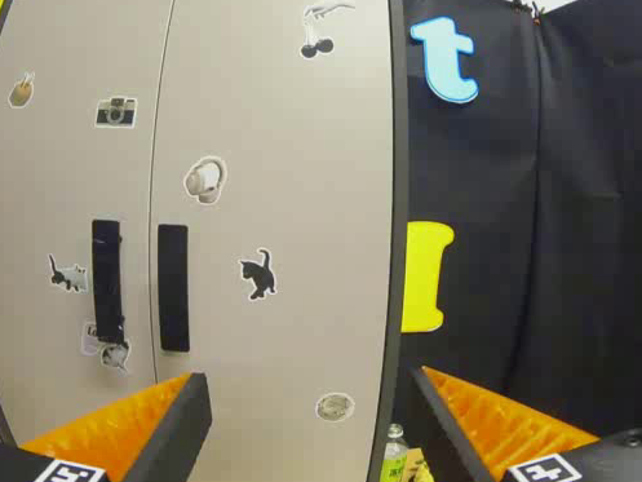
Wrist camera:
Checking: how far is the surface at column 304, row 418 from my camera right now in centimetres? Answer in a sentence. From where the picture was taken, the surface at column 304, row 418 is about 41.4cm away.
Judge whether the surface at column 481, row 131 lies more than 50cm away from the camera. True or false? true
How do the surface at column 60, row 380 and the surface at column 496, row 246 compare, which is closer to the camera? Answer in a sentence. In this photo, of the surface at column 60, row 380 and the surface at column 496, row 246, the one closer to the camera is the surface at column 60, row 380.
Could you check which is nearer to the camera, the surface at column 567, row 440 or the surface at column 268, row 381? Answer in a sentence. In the depth comparison of the surface at column 567, row 440 and the surface at column 268, row 381, the closer one is the surface at column 567, row 440.
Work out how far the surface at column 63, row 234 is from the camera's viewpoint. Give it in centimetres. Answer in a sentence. In this image, the depth of the surface at column 63, row 234 is roughly 37.3cm.
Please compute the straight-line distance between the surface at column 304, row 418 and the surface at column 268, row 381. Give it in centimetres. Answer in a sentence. The direct distance between the surface at column 304, row 418 and the surface at column 268, row 381 works out to 7.1cm.
